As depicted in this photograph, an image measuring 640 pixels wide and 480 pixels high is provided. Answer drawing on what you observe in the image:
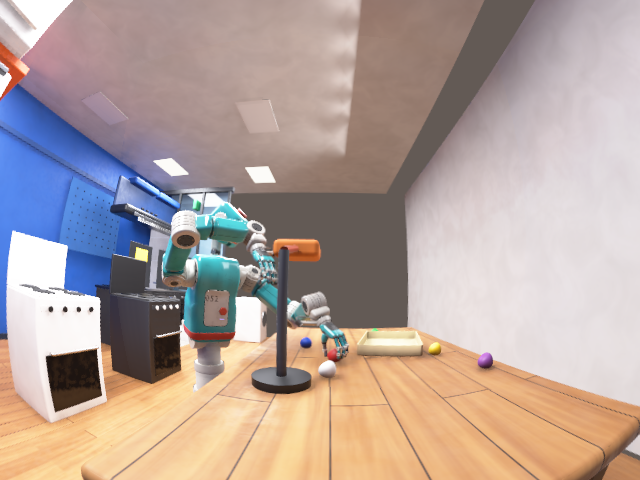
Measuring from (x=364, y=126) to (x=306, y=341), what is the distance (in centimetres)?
316.1

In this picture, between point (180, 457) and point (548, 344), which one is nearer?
point (180, 457)

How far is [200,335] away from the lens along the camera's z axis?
2.567 ft

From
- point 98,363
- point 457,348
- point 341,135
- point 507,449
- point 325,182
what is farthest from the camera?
point 325,182

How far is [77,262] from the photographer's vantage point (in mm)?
2913

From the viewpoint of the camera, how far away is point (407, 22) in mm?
1607

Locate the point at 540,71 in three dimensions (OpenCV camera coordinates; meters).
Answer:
(1.773, -1.355, 1.250)

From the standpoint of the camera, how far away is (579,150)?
1.069 metres

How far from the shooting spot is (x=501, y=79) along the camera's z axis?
1806mm

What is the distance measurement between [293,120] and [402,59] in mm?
1634

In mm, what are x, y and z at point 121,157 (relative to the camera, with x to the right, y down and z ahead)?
(-3702, -1538, 3732)

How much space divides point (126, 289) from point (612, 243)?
13.906 feet

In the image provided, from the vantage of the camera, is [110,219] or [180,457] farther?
[110,219]

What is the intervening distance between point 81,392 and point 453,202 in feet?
14.568

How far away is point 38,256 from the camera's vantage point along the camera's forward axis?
121.9cm

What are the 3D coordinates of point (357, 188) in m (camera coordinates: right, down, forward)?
(0.802, -1.101, 5.486)

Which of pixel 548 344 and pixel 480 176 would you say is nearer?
pixel 548 344

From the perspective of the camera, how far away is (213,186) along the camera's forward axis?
212.32 inches

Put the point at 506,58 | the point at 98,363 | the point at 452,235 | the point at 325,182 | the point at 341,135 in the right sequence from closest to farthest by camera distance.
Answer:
the point at 98,363
the point at 506,58
the point at 452,235
the point at 341,135
the point at 325,182

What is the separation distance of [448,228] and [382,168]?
1703 millimetres

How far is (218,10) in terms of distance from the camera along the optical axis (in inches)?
58.07

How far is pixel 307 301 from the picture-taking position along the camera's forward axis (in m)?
0.722

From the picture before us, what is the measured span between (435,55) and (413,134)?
58.38 inches
